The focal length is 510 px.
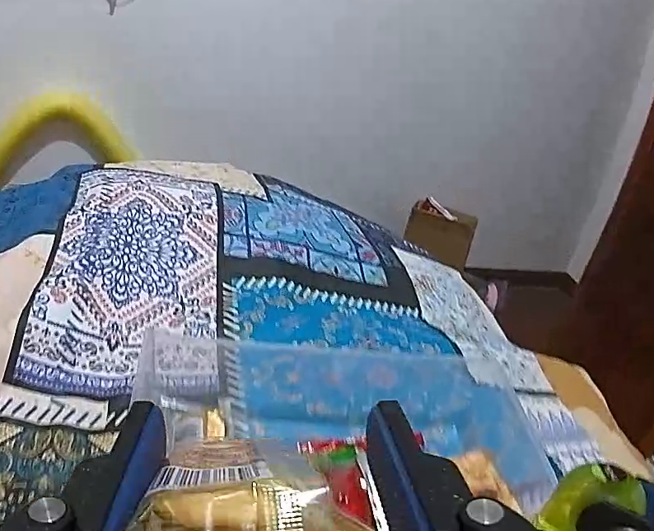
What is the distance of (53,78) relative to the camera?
1.07 m

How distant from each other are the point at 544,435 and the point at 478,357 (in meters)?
0.10

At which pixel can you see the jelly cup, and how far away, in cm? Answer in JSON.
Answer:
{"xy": [590, 495], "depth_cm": 15.7}

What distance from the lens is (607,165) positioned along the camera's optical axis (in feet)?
6.39

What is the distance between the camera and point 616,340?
6.264 feet

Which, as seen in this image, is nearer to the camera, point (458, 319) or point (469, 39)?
point (458, 319)

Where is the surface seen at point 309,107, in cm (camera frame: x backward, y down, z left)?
(-137.7, -44.4, 4.3)

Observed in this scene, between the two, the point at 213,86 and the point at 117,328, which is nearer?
the point at 117,328

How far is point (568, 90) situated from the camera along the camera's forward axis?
1.67m

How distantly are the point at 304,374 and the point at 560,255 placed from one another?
6.737 ft

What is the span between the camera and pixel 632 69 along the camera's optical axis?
5.642ft

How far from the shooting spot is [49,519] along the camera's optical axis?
2.53 inches

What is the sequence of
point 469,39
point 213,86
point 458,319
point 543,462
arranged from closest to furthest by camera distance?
point 543,462, point 458,319, point 213,86, point 469,39

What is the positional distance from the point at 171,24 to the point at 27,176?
549 millimetres

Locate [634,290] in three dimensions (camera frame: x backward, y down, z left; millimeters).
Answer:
(-1850, 90, -1302)

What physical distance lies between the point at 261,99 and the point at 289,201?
0.79 m

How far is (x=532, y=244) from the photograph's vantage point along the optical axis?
202.6cm

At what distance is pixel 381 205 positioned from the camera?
164.3 cm
